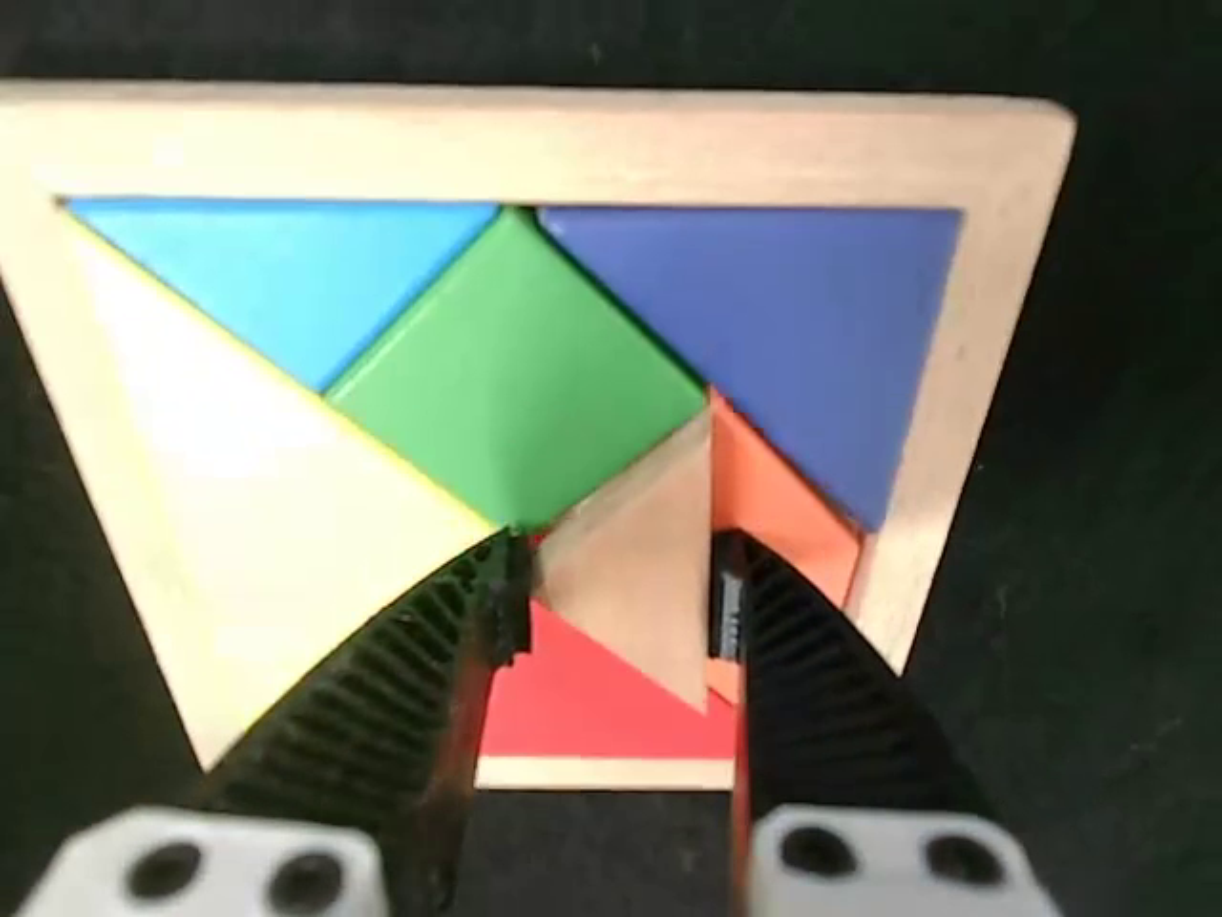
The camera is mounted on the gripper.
Against the green square, is the light blue triangle located at column 308, row 277 positioned right or left in this shot?
left
right or left: where does the light blue triangle located at column 308, row 277 have to go to get to the small pale wooden triangle located at column 625, row 554?
right
Quick check: is the green square too wide for fingers that open to 80mm? Yes or no?
no
To land on the small pale wooden triangle located at column 625, row 554, should the green square move up or down on screen?
down
Toward the small pale wooden triangle located at column 625, row 554, does the light blue triangle located at column 308, row 277 need to move up or down in the image?
down
